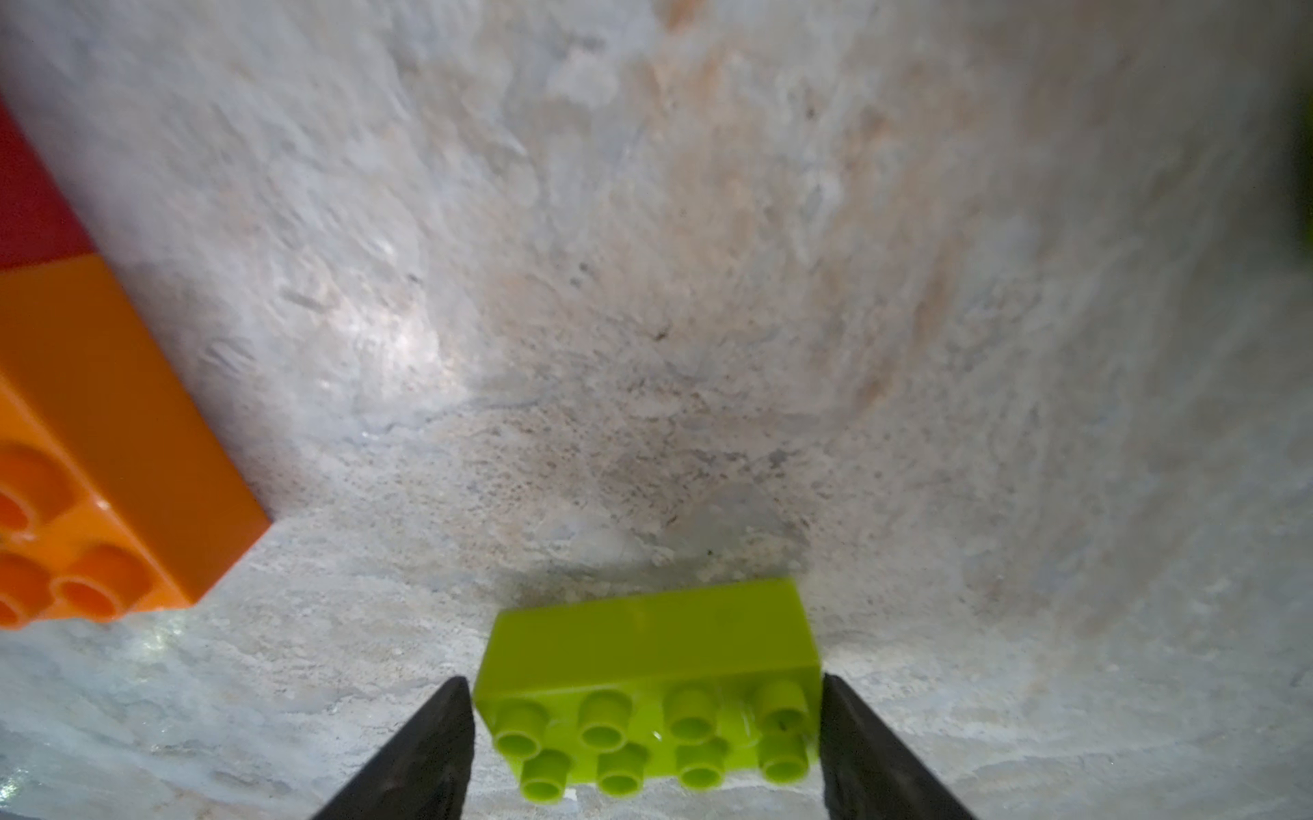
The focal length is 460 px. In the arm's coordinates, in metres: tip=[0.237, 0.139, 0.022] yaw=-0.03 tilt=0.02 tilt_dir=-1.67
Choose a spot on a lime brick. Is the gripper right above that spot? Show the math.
Lime brick: at (654, 640)
Where the gripper would land: (639, 696)
Error right in the image ≈ 0.003 m
Error up in the image ≈ 0.016 m
Image right, in the arm's axes = (cos(yaw), sin(yaw)) = (cos(-0.03), sin(-0.03)) = (1.000, -0.030)
Image up, in the arm's axes = (-sin(yaw), cos(yaw)) = (0.030, 1.000)
Move = error right · image right + error up · image up = 0.003 · (1.000, -0.030) + 0.016 · (0.030, 1.000) = (0.003, 0.016) m
Target = tip + move = (0.237, 0.139) + (0.003, 0.016) = (0.240, 0.155) m
Distance to move = √(0.003² + 0.016²) = 0.016 m
Lined up (within 0.02 m)? 0.016 < 0.02, so yes
